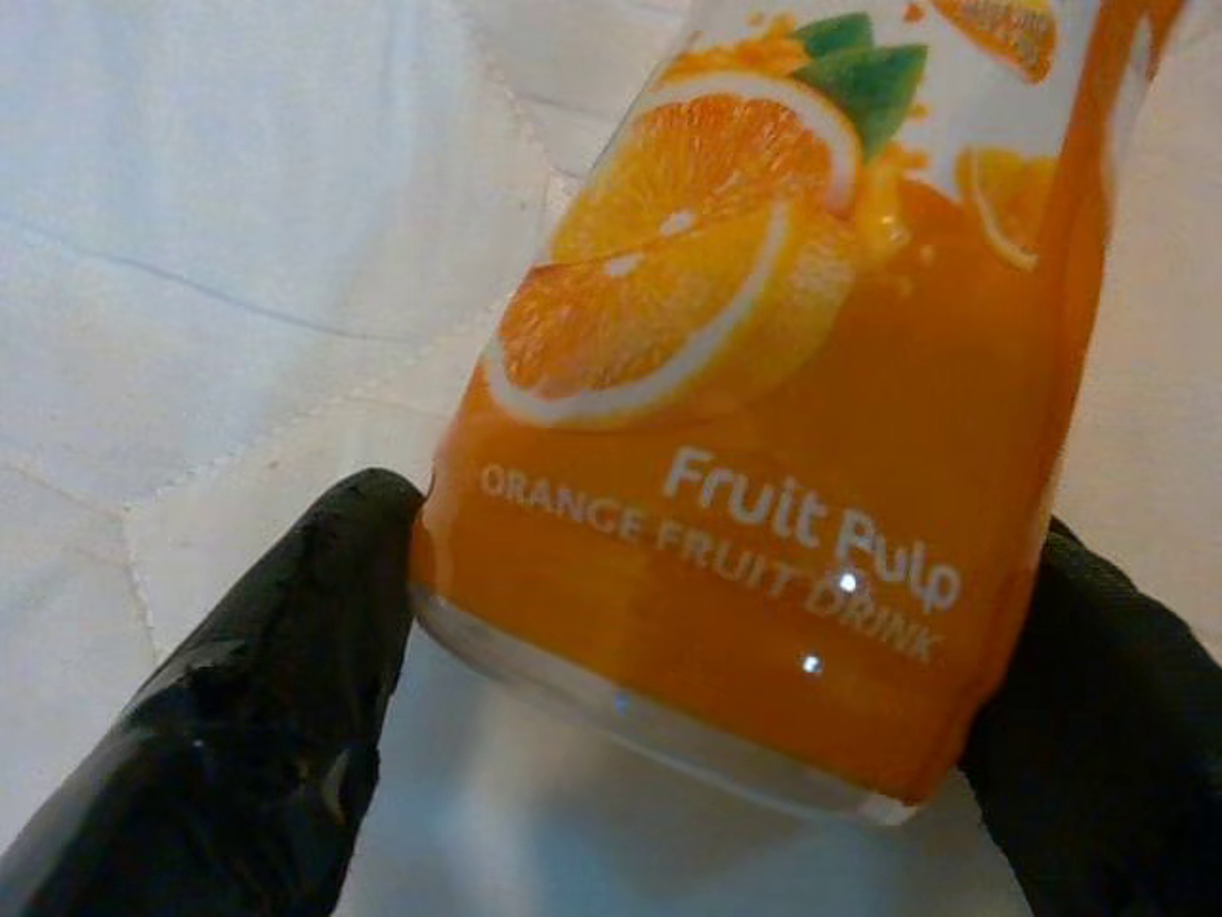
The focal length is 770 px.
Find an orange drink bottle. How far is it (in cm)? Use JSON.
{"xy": [802, 383], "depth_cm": 6.6}
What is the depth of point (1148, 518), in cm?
9.4
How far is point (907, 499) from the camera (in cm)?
6.5
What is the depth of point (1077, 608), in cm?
6.9
